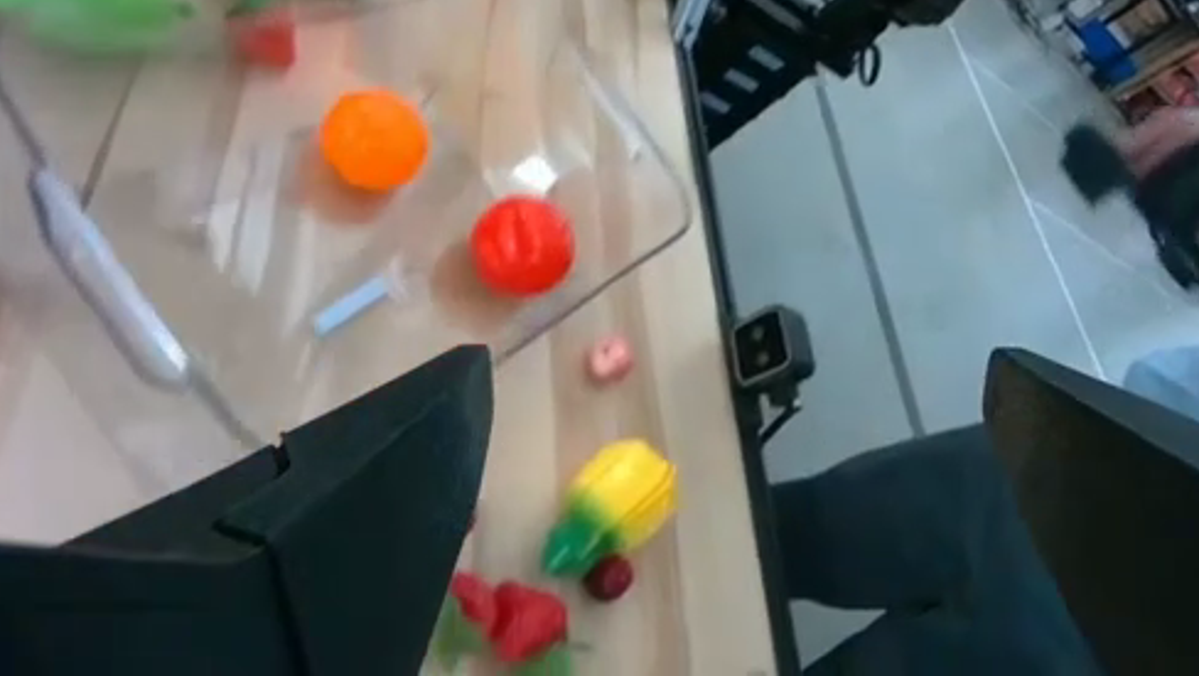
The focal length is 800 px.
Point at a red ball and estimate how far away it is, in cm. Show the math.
Location: (524, 242)
Opposite edges: (472, 247), (573, 247)
Apparent size = 573 − 472 = 101 px
True size ≈ 5.2 cm
Distance = focal length × true size / apparent size = 800 × 5.2 / 101 = 41.2 cm
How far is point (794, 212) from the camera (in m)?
2.47
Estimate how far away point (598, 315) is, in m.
0.48
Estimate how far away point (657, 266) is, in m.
0.54
